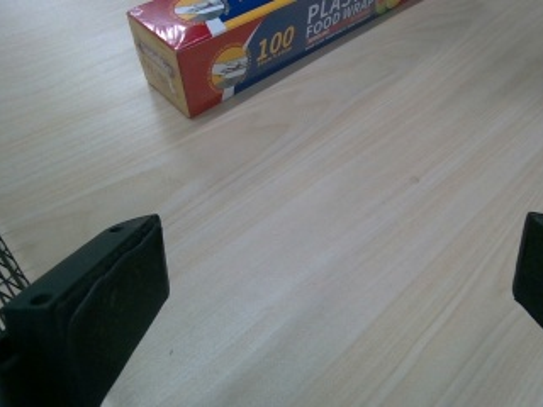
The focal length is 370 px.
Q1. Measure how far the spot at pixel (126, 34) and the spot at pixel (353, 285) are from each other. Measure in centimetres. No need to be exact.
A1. 26 cm

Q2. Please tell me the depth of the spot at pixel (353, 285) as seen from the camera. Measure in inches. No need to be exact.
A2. 8 in

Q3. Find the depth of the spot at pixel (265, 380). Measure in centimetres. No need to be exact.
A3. 17 cm

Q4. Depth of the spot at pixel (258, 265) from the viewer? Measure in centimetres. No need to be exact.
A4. 20 cm

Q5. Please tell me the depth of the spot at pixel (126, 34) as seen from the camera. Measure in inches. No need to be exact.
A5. 12 in

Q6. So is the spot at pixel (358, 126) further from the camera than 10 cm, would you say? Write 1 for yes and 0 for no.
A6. 1

